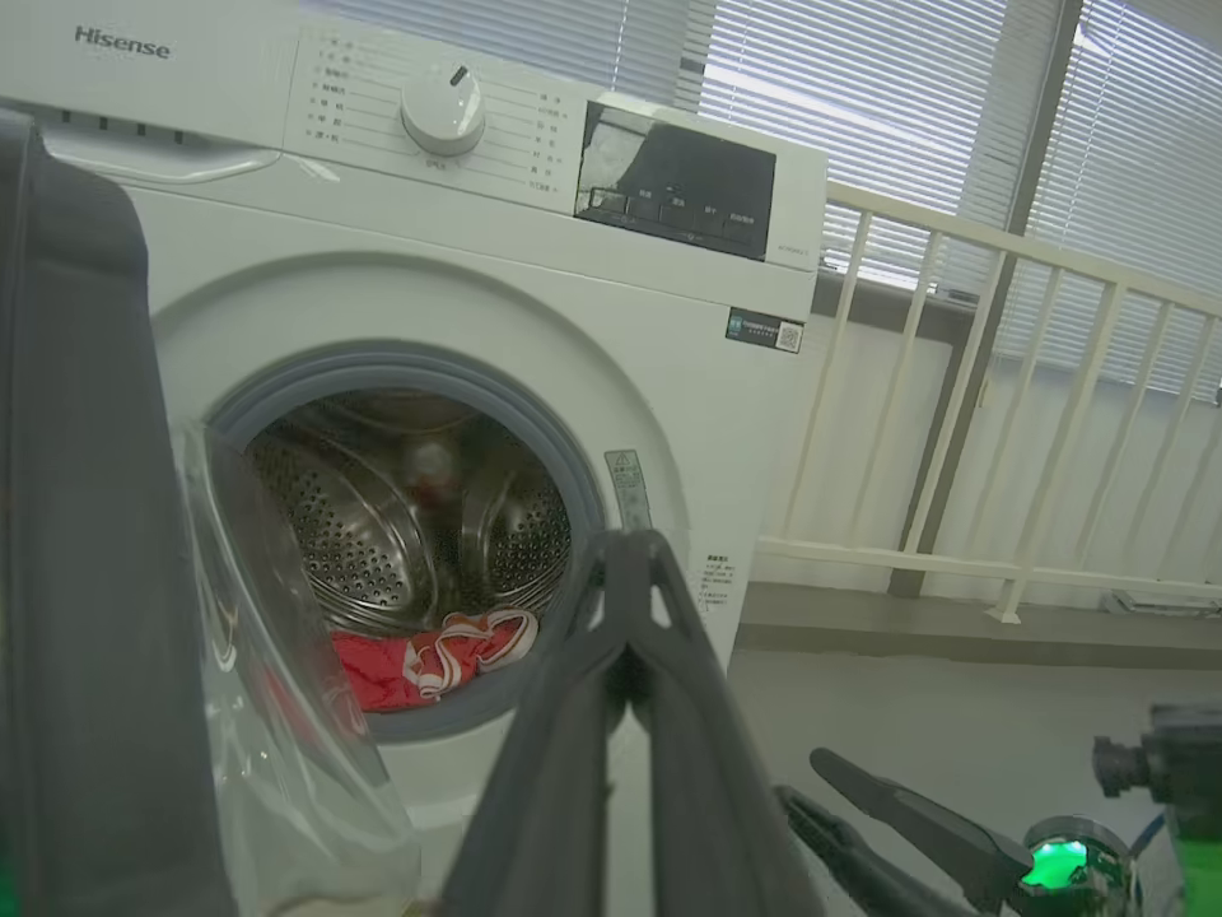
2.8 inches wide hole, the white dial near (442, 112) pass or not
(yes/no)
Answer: Yes.
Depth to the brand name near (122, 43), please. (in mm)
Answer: It's about 353 millimetres away.
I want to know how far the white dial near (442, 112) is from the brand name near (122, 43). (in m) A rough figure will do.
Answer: Straight line: 0.19 metres.
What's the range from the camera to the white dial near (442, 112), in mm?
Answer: 396 millimetres, roughly.
